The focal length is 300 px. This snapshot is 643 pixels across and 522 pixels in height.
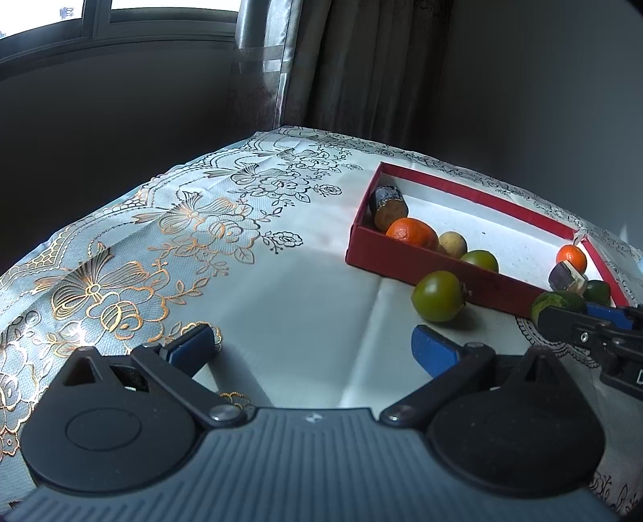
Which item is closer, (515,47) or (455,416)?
(455,416)

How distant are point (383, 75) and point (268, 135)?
0.51m

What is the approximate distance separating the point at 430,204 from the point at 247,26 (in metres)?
0.60

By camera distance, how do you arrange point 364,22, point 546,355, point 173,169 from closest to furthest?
1. point 546,355
2. point 173,169
3. point 364,22

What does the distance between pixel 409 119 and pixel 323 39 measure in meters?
0.59

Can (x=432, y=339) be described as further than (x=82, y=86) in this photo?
No

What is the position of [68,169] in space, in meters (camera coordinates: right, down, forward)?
(-0.534, -0.187, 0.471)

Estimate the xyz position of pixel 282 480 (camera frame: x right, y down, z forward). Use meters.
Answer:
(-0.005, 0.039, 0.041)

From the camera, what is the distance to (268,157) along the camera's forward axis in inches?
16.57

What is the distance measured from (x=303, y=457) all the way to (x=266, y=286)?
0.15m

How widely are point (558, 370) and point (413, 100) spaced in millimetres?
1179

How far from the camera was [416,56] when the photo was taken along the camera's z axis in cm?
89.9

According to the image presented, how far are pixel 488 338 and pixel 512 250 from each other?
6.33 inches

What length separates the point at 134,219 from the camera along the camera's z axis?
24.1 centimetres

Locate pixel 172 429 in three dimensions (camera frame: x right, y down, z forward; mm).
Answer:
(-30, 37, 51)

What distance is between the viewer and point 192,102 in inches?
24.37

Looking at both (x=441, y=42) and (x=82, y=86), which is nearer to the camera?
(x=82, y=86)

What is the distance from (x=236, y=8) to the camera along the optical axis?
55.1 centimetres

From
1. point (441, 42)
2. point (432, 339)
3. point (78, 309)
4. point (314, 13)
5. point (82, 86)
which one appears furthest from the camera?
point (441, 42)

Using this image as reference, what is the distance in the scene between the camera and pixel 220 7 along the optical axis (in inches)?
21.14

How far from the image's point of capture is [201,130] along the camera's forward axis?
67.1cm

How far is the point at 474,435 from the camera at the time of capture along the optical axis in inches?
1.84

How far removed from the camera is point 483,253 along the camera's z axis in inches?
8.00
